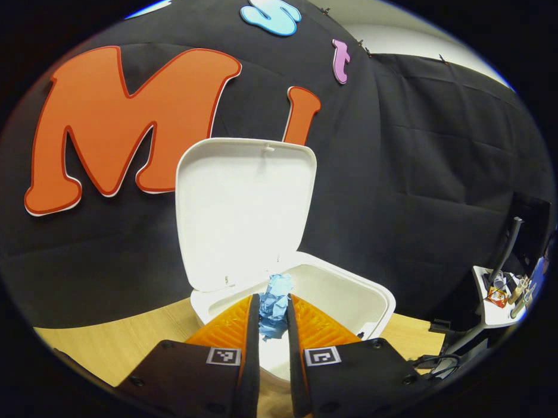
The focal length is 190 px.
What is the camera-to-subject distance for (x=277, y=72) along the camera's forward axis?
0.37 meters

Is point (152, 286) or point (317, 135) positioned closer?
point (152, 286)

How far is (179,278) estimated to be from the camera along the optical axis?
354 mm

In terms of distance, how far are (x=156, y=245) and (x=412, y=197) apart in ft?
3.55

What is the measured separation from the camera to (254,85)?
0.34 metres

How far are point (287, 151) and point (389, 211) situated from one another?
0.91 m

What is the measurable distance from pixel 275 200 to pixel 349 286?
181 millimetres

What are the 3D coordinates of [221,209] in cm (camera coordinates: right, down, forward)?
(-6.1, 0.0, 19.4)

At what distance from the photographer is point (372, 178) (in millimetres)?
936

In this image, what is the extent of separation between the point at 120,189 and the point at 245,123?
0.926 feet

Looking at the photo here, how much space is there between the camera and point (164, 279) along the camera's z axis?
0.32 meters

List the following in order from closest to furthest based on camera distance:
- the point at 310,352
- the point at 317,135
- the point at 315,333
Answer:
the point at 310,352 → the point at 315,333 → the point at 317,135

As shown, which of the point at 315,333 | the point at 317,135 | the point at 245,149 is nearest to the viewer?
the point at 315,333

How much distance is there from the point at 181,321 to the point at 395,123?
4.365 feet

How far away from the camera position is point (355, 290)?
238 mm

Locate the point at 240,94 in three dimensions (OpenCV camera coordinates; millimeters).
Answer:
(-77, -268, 321)

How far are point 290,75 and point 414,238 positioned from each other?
1012 mm

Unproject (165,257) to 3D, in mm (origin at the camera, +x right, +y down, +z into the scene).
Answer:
(-220, 105, 311)

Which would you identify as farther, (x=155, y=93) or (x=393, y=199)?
(x=393, y=199)

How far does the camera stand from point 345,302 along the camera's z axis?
0.824ft

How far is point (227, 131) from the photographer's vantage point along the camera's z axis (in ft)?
1.09

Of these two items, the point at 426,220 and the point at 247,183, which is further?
the point at 426,220

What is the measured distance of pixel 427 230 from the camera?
78.3cm
